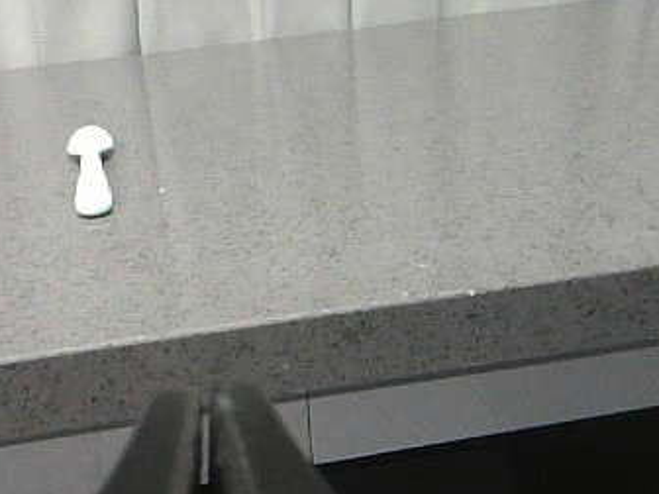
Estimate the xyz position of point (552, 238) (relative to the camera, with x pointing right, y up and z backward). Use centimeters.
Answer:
(10.9, 0.5, -50.4)

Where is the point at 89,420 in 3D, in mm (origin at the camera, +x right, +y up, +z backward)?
(-107, -78, -427)

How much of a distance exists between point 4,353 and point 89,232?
14.1cm

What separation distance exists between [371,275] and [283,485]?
37.9cm

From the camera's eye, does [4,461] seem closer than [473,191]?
Yes

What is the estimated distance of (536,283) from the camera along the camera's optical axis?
0.459 m

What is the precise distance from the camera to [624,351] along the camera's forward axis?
1.640 feet

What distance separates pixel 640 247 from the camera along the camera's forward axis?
0.489 metres

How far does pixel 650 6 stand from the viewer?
1051mm

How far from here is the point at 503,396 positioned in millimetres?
492

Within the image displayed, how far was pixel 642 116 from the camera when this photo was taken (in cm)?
68.8

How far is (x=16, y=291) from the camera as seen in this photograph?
1.540ft

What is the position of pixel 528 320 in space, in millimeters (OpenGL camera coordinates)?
(89, -33, -464)

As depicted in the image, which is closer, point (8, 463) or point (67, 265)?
point (8, 463)

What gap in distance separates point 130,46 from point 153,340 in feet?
2.119

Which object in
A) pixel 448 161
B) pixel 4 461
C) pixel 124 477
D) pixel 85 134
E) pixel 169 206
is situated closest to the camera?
pixel 124 477

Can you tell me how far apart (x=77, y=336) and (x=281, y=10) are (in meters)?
0.672

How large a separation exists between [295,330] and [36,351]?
0.114 meters

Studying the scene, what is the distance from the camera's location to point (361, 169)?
0.618 metres

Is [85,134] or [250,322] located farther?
[85,134]

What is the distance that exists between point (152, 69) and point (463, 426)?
0.553 meters

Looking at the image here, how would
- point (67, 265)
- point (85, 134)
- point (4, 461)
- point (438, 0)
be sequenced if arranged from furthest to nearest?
1. point (438, 0)
2. point (85, 134)
3. point (67, 265)
4. point (4, 461)

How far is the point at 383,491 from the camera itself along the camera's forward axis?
0.499 metres
